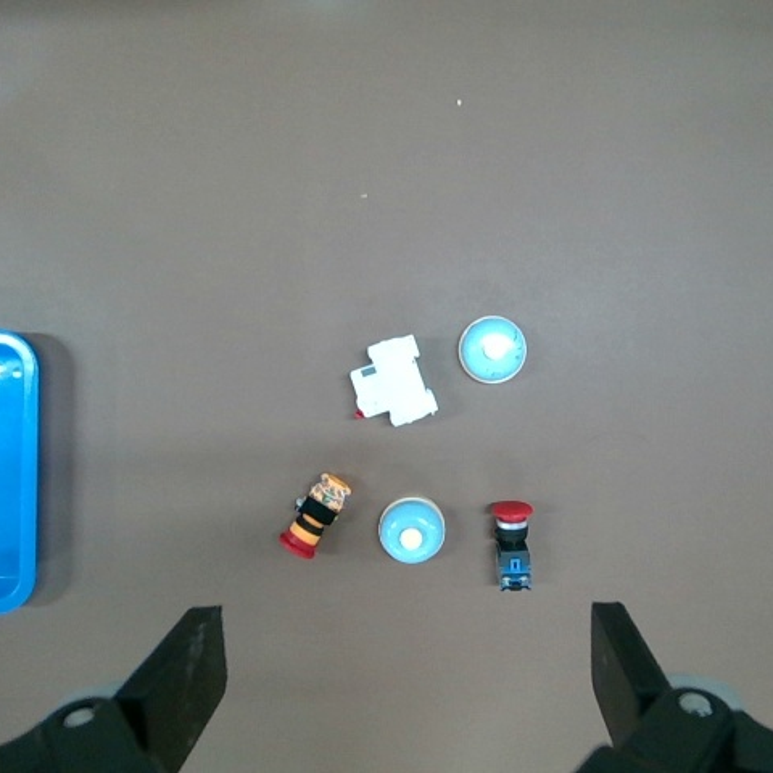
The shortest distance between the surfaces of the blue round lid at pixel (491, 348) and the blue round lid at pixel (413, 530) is 12.3 centimetres.
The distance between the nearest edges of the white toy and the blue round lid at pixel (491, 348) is 3.6 centimetres.
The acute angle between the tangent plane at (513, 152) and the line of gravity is 90°.
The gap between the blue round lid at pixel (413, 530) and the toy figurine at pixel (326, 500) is 3.6 centimetres.
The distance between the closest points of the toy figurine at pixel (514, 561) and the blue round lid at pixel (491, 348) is 11.4 centimetres.
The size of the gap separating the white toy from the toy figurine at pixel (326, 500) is 6.3 centimetres.
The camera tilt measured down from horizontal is 85°.
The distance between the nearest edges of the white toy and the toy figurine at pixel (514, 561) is 10.6 centimetres.
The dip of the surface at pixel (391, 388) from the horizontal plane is 0°.
